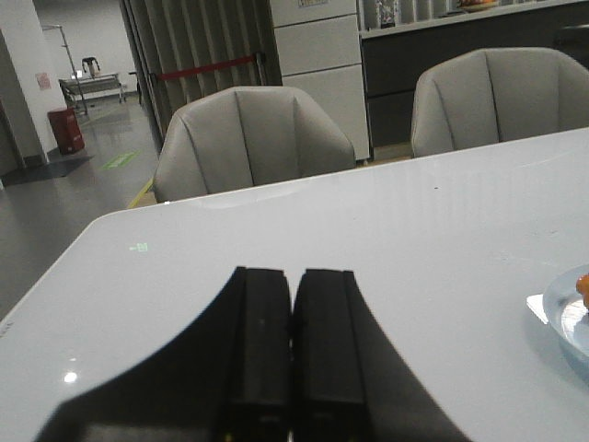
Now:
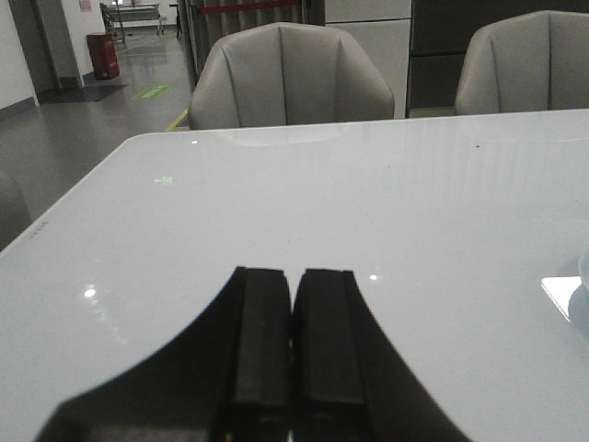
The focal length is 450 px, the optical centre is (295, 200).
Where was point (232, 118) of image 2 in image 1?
[198, 184]
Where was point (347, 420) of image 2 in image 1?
on the gripper
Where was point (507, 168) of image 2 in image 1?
[467, 208]
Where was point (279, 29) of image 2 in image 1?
[235, 93]
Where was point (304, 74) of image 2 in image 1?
[264, 133]
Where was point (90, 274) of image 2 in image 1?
[62, 381]
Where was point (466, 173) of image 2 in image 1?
[429, 217]
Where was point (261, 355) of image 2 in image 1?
on the gripper
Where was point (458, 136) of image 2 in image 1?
[418, 179]
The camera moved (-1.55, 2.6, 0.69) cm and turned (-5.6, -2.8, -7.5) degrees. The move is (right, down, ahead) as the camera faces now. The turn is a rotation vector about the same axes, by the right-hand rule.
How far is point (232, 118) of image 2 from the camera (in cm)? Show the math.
Match in image 1: (198, 184)
Lens distortion: small
Without the rotation = (198, 184) rotated by (5.6, 2.8, 7.5) degrees = (226, 129)
Disparity in y = 129 - 118 = 11 px
Pixels from centre = 129 - 200 = -71 px
Depth = (focal length * move down - pixels from centre * move ahead) / disparity = (450 * 2.6 - (-71) * 0.69) / 11 = (1170 - (-48.99)) / 11 = 1218.99 / 11 = 110.8 cm
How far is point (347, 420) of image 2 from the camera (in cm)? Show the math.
Match in image 1: it moves with the camera, so can't triangulate
Depth ~ 7.1 cm
